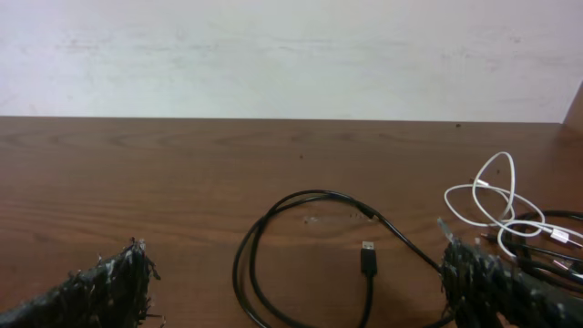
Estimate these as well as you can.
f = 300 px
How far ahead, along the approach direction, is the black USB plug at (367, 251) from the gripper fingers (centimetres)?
17.2
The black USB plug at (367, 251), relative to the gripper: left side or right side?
right
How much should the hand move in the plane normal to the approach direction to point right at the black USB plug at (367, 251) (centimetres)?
right by 8.1, then down by 14.2
